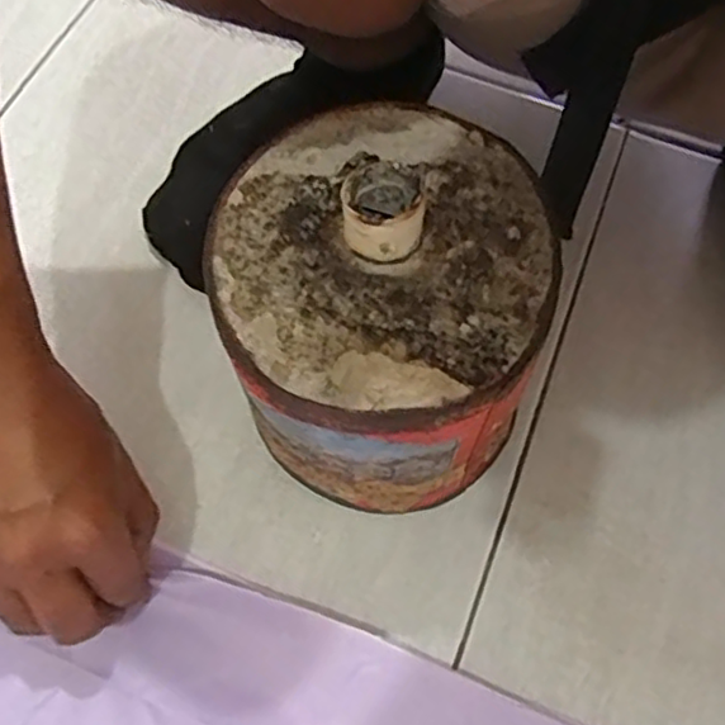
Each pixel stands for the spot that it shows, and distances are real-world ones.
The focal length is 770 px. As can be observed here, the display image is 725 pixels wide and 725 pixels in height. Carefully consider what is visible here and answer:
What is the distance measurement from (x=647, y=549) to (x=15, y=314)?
1.081ft

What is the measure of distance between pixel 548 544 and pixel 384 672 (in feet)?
0.354

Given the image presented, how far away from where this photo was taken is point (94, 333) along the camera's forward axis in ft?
1.492

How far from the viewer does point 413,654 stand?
1.243 feet

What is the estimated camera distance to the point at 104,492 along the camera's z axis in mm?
329

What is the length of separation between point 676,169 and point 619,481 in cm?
22.5

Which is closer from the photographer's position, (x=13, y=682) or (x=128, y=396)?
(x=13, y=682)

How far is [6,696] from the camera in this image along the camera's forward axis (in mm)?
373

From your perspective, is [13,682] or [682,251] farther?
[682,251]

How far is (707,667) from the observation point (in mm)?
389

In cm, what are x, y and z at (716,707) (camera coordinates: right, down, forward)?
(17.3, 16.8, 38.2)

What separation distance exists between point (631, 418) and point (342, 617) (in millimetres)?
194

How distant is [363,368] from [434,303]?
3.8 centimetres

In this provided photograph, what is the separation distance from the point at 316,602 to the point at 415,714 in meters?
0.070

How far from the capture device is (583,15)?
0.328 metres

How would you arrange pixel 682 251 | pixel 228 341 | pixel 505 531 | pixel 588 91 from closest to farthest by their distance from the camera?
pixel 228 341 < pixel 588 91 < pixel 505 531 < pixel 682 251

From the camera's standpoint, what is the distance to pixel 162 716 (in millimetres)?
371

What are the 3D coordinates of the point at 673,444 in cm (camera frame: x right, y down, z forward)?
(17.5, 4.5, 43.3)

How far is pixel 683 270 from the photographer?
48.5 centimetres

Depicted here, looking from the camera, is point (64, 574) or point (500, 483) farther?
point (500, 483)

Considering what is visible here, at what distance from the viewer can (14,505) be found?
31.3 centimetres

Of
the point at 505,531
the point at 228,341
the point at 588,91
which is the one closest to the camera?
the point at 228,341

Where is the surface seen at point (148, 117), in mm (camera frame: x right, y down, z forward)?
(-146, -169, 521)
